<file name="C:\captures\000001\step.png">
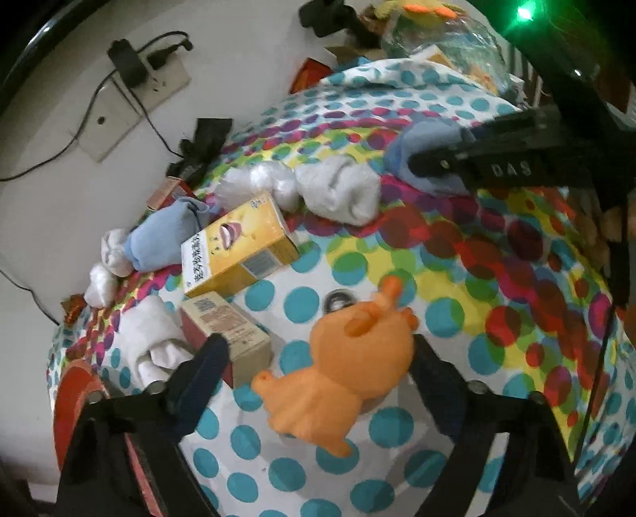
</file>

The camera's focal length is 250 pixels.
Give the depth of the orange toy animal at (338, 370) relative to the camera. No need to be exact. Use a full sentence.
The distance between the lens and the orange toy animal at (338, 370) is 87 mm.
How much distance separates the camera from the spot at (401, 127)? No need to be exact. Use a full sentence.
Measured from the camera, the spot at (401, 127) is 212 mm away.
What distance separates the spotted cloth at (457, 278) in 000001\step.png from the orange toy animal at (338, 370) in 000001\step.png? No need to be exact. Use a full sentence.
The straight-line distance between the spotted cloth at (457, 278) in 000001\step.png and the orange toy animal at (338, 370) in 000001\step.png is 95 mm.
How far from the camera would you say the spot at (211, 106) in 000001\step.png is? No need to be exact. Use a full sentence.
Relative to the camera, the spot at (211, 106) in 000001\step.png sits at a depth of 273 mm.
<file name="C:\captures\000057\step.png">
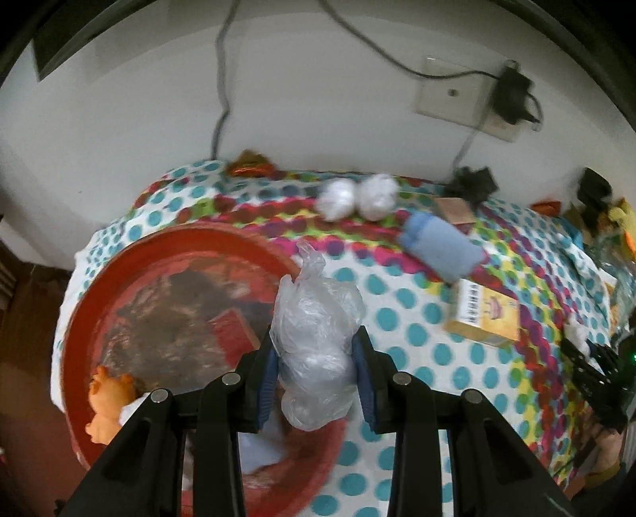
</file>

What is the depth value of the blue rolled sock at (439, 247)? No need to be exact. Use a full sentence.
From where the picture was taken, the blue rolled sock at (439, 247) is about 233 mm away.
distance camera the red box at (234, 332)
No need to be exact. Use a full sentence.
The red box at (234, 332) sits 187 mm from the camera.
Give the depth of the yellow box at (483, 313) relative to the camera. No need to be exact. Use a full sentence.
The picture puts the yellow box at (483, 313) at a depth of 202 mm.
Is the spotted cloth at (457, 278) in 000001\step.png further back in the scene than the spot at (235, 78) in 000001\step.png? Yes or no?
no
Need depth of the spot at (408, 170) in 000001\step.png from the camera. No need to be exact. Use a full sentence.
The spot at (408, 170) in 000001\step.png appears at a camera distance of 160 mm.
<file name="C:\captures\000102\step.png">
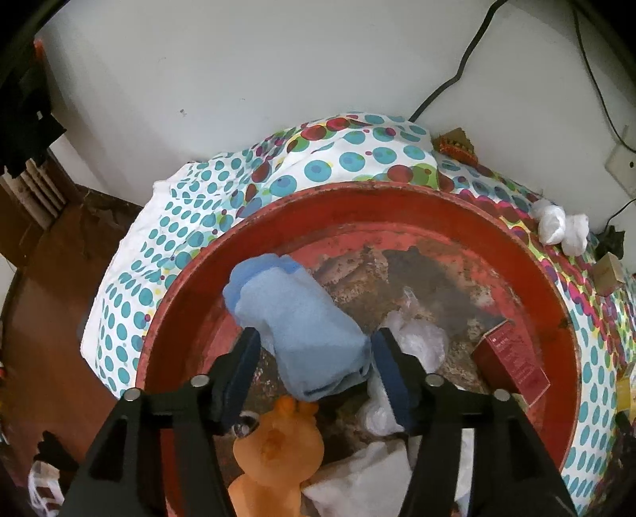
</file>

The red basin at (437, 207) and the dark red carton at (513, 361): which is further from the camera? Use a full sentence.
When the red basin at (437, 207) and the dark red carton at (513, 361) are compared by camera distance, the farther is the red basin.
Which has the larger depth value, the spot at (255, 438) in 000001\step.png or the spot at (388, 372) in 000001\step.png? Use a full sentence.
Of the spot at (255, 438) in 000001\step.png and the spot at (388, 372) in 000001\step.png, the more distant from the viewpoint is the spot at (255, 438) in 000001\step.png.
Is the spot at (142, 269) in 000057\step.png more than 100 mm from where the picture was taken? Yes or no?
yes
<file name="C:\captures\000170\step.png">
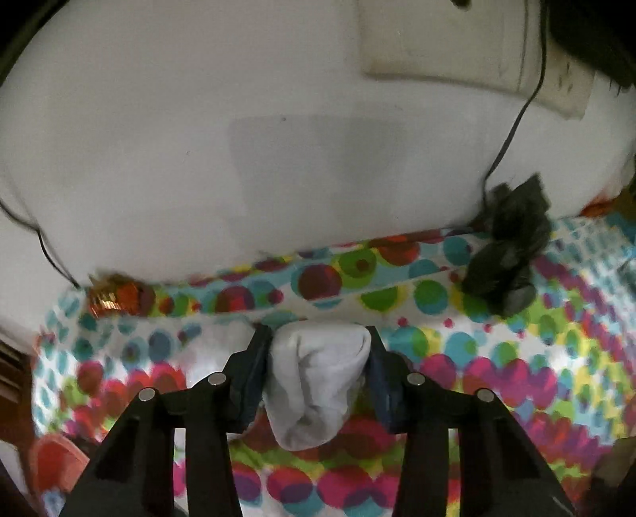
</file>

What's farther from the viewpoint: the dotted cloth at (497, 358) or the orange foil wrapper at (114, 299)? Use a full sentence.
Comparing the orange foil wrapper at (114, 299) and the dotted cloth at (497, 358), the more distant object is the orange foil wrapper.
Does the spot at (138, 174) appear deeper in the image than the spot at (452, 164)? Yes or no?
no
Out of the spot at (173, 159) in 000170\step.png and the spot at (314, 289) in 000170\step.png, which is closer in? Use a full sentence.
In the comparison between the spot at (173, 159) in 000170\step.png and the spot at (314, 289) in 000170\step.png, the closer to the camera is the spot at (173, 159) in 000170\step.png.
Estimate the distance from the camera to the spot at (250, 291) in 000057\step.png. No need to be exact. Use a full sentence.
The distance between the lens and the spot at (250, 291) in 000057\step.png is 247 mm.
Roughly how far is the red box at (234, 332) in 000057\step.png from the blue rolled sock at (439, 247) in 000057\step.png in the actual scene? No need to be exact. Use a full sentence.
The segment joining the red box at (234, 332) in 000057\step.png and the blue rolled sock at (439, 247) in 000057\step.png has a length of 213 mm.
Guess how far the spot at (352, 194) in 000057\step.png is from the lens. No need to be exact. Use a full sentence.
Along the camera's viewing axis, the spot at (352, 194) in 000057\step.png is 278 mm out.
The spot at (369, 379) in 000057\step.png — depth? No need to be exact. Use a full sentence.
In camera coordinates, the spot at (369, 379) in 000057\step.png has a depth of 78 mm.
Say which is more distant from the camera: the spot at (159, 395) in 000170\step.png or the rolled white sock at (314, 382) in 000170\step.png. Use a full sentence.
Between the spot at (159, 395) in 000170\step.png and the rolled white sock at (314, 382) in 000170\step.png, the greater distance from the camera belongs to the rolled white sock at (314, 382) in 000170\step.png.
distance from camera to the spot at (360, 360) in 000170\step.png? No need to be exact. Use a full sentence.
The depth at the spot at (360, 360) in 000170\step.png is 96 mm.
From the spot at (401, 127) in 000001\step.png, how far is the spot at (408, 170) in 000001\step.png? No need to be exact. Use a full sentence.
The real-world distance between the spot at (401, 127) in 000001\step.png and the spot at (408, 170) in 000001\step.png is approximately 93 mm.
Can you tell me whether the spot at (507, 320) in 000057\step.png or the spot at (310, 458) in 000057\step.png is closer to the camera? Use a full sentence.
Comparing the spot at (507, 320) in 000057\step.png and the spot at (310, 458) in 000057\step.png, the smaller distance from the camera belongs to the spot at (310, 458) in 000057\step.png.
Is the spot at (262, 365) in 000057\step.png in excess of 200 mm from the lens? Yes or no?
no
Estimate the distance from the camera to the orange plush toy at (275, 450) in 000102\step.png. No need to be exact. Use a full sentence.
By my estimate, the orange plush toy at (275, 450) in 000102\step.png is 84 mm from the camera.
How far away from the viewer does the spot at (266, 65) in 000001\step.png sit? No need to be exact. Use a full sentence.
The spot at (266, 65) in 000001\step.png appears at a camera distance of 277 mm.
